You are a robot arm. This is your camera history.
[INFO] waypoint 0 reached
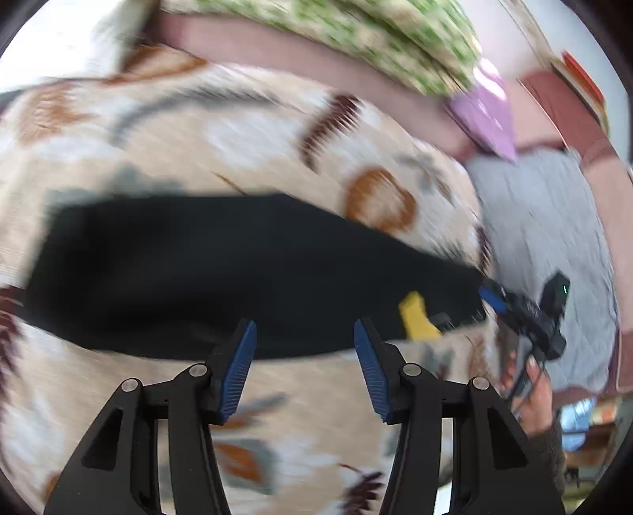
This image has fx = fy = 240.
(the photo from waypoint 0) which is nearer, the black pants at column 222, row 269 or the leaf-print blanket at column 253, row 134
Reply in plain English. That would be the black pants.
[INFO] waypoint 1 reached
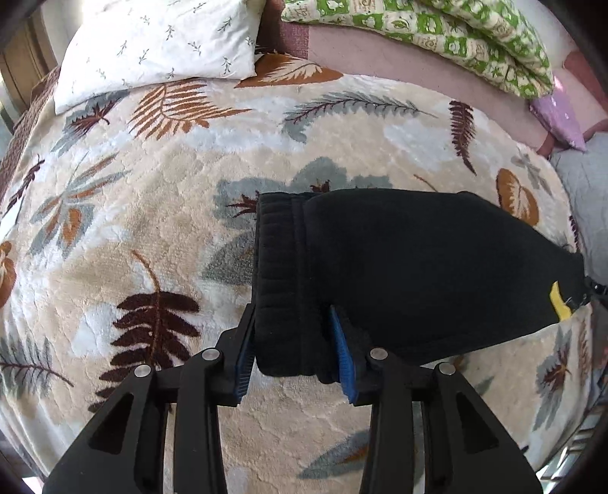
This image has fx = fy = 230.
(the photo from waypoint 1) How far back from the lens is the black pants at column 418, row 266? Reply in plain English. 12.5 cm from the camera.
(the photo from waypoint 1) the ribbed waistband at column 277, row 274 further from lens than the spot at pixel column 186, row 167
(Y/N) N
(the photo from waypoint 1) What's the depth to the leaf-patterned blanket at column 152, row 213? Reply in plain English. Somewhere near 16.6 cm.
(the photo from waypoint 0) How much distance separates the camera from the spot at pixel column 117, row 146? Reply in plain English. 18.3 cm, roughly.
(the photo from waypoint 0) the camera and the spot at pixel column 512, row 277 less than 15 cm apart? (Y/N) N
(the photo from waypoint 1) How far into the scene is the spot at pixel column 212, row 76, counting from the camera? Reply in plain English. That's 24.2 cm.
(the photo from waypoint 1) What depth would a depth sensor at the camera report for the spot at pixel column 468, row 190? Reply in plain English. Its depth is about 20.9 cm.
